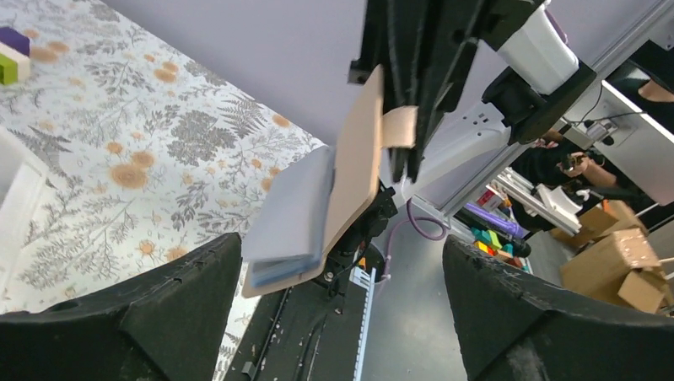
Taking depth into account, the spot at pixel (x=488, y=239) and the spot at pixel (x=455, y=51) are 0.748 m apart.
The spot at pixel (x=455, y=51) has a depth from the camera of 0.191 m.
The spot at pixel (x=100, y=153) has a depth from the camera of 0.497 m.
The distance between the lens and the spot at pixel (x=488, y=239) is 0.850 m.
